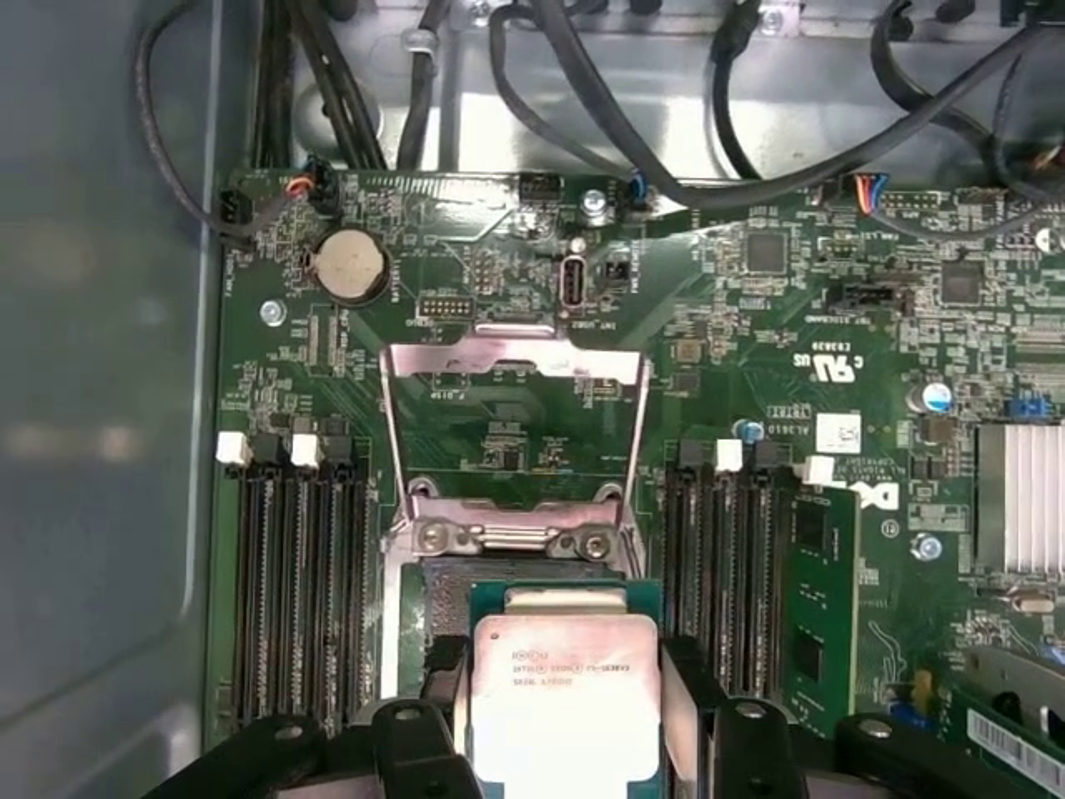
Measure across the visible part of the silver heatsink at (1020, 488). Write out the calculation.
Actual size ≈ 4.2 cm
Edge pixels: (1020, 425), (1020, 573)
Size in the image = 573 - 425 = 148 px
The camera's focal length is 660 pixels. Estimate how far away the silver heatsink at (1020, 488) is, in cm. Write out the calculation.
Distance = focal length × actual size / size in the image = 660 × 4.2 / 148 = 18.7 cm
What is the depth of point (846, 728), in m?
0.108
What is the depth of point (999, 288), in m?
0.194
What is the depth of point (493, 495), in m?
0.194
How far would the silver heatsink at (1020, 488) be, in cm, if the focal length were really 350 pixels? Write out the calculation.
Distance = focal length × actual size / size in the image = 350 × 4.2 / 148 = 9.9 cm
